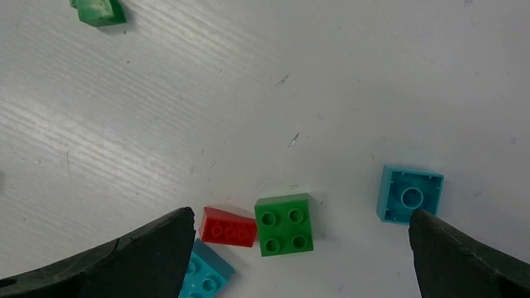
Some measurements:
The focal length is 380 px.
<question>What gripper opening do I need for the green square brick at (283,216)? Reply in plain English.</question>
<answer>I'd estimate 31 mm.</answer>
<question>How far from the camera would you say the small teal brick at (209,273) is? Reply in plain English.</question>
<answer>225 mm, roughly.</answer>
